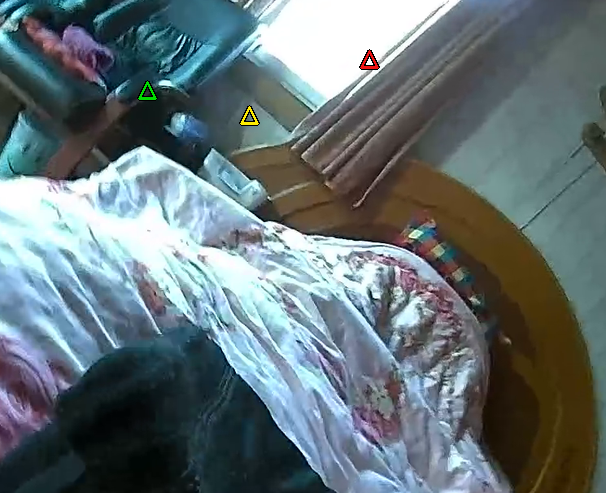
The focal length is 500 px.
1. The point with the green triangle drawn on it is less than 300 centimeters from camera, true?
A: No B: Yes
B: Yes
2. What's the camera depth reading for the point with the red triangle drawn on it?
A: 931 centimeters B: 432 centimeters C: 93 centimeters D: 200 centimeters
D: 200 centimeters
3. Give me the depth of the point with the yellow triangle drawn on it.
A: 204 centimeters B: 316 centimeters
A: 204 centimeters
